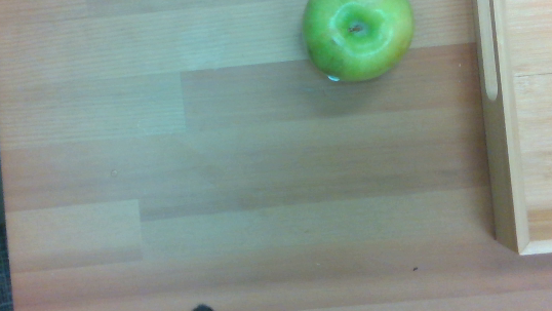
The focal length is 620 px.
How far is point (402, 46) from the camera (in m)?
0.367
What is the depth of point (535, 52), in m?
0.407
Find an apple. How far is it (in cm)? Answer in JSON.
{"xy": [358, 20], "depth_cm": 36.1}
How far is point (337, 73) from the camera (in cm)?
37.1
